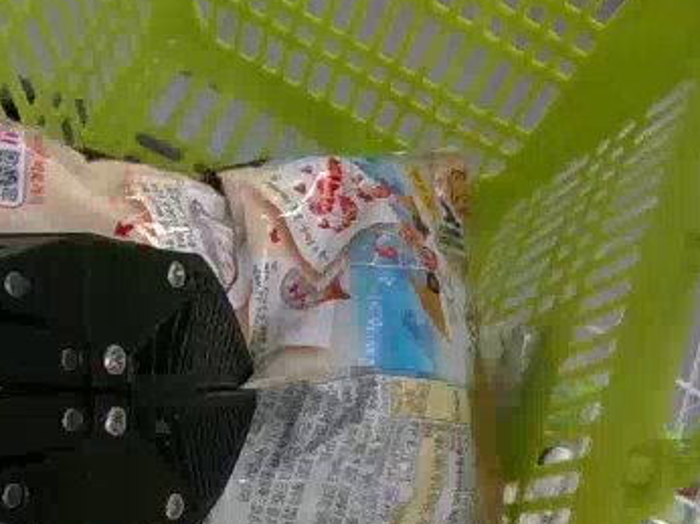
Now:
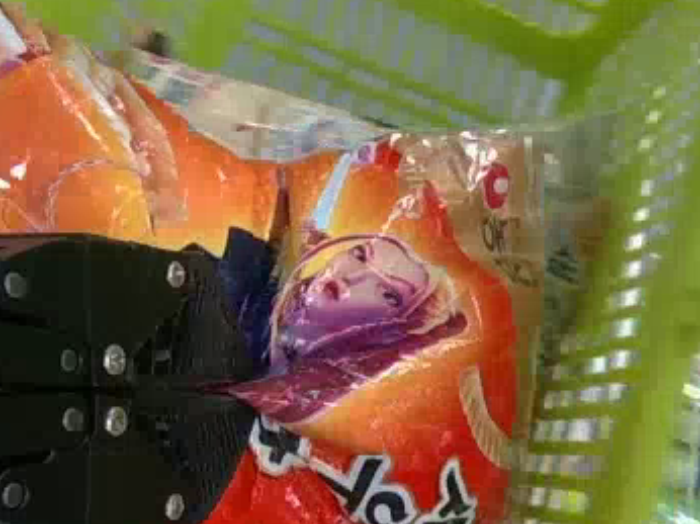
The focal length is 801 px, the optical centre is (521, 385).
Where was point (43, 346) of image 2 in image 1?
on the gripper
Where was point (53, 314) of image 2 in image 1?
on the gripper
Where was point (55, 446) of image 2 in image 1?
on the gripper
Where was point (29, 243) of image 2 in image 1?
on the gripper
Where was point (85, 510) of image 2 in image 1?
on the gripper
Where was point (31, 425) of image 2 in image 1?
on the gripper
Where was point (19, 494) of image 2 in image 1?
on the gripper
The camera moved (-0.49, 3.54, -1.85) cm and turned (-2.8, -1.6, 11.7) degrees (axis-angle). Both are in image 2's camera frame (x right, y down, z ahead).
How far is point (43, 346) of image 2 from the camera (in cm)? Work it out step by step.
Same point in image 1: it moves with the camera, so can't triangulate
Estimated depth ≈ 11.4 cm
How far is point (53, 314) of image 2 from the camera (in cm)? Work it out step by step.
Same point in image 1: it moves with the camera, so can't triangulate
Estimated depth ≈ 11.6 cm
